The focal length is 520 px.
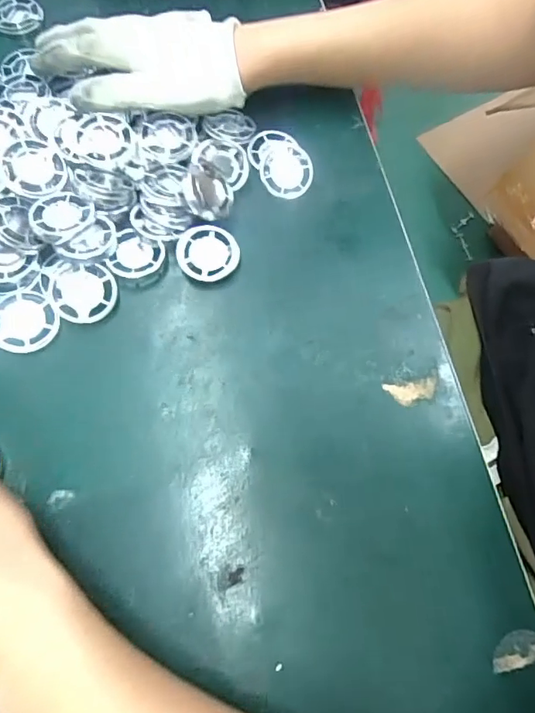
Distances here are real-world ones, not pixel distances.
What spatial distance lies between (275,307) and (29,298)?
15.6 centimetres

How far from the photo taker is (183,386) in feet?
1.085

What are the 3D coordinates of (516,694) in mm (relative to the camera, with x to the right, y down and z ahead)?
(127, 172, 279)

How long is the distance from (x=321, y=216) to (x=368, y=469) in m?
0.178

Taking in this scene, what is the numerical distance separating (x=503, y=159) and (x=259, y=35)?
105.4cm

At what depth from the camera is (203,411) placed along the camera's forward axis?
0.326 meters

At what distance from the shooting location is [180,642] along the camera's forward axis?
0.940ft

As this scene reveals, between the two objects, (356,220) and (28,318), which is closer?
(28,318)

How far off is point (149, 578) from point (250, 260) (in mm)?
201

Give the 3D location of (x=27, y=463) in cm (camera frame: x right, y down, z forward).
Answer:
(-13.8, 6.1, 31.6)

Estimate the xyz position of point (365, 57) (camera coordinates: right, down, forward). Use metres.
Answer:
(0.073, -0.224, 0.369)

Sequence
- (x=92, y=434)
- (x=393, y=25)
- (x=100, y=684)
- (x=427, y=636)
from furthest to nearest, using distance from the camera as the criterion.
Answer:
(x=393, y=25) → (x=92, y=434) → (x=427, y=636) → (x=100, y=684)

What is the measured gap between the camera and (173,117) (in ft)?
1.183

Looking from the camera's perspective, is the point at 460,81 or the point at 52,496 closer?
the point at 52,496

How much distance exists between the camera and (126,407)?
327 millimetres

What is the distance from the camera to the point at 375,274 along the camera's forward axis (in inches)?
14.13

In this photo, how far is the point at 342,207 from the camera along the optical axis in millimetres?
374

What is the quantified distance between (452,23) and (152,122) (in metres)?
0.230

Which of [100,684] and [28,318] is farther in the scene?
[28,318]

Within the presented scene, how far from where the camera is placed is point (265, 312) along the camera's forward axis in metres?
0.347

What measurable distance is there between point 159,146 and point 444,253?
1.088 m

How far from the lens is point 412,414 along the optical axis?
0.327m

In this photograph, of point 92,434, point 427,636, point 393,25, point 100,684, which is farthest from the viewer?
point 393,25
